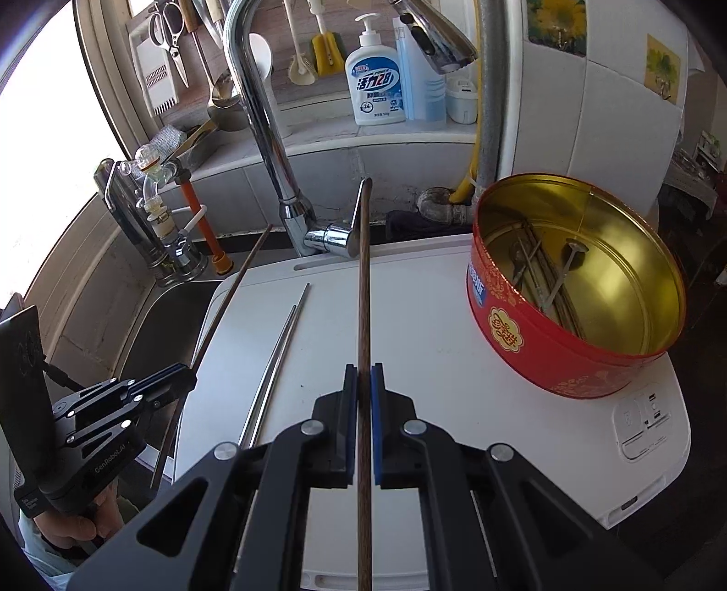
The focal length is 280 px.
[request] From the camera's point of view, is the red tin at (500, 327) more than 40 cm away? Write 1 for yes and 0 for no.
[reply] 0
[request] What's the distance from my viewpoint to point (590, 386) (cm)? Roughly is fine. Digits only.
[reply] 17
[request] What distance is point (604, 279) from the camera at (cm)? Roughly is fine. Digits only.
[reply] 27
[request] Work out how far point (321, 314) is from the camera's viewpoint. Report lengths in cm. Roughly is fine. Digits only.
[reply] 31
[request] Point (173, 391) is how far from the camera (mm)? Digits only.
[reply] 151
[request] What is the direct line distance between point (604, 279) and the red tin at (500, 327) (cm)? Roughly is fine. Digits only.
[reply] 21
